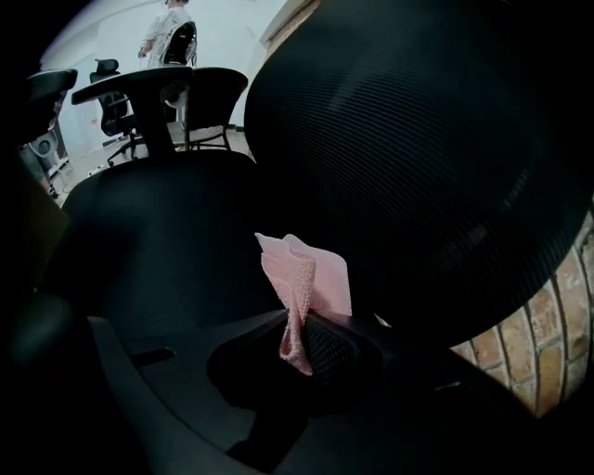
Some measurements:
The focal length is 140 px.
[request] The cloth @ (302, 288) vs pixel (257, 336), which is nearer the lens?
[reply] pixel (257, 336)
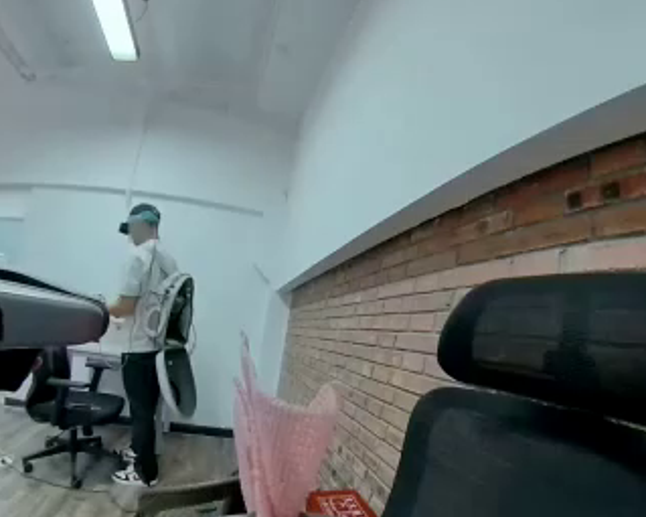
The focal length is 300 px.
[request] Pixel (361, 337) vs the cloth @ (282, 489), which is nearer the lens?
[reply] cloth @ (282, 489)
